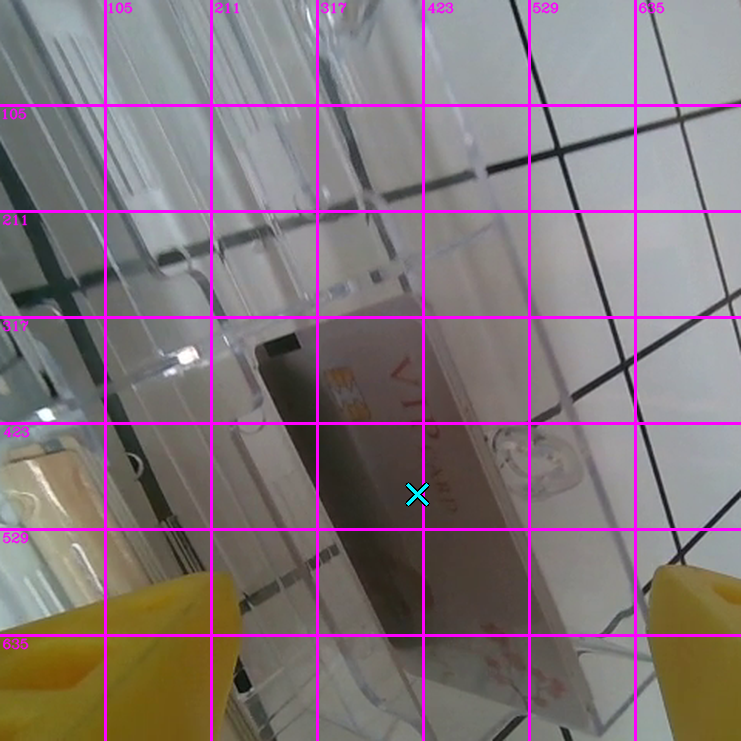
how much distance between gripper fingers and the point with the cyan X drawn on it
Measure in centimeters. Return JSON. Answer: {"value_cm": 3}
